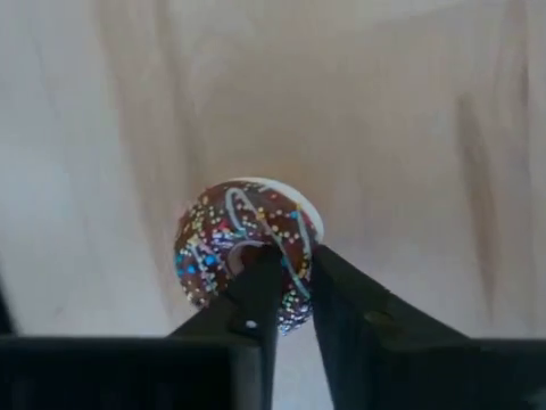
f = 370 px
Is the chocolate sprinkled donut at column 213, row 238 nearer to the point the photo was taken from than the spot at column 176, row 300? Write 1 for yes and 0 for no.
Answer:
1
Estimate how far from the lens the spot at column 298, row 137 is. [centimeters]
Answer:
11.4
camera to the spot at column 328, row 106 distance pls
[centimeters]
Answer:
11.0
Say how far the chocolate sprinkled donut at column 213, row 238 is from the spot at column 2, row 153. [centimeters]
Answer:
8.8
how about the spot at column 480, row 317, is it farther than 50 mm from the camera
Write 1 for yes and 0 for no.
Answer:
1
